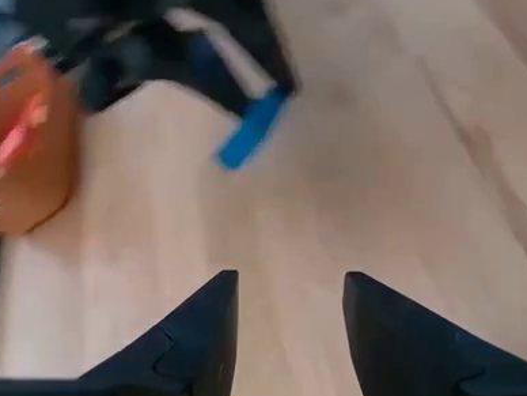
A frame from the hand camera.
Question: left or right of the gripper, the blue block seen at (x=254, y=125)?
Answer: left

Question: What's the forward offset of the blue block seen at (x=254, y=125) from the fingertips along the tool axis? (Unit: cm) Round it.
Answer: 13 centimeters

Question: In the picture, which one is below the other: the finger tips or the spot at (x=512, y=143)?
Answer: the finger tips

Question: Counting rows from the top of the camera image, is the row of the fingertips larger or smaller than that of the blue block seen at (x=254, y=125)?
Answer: larger

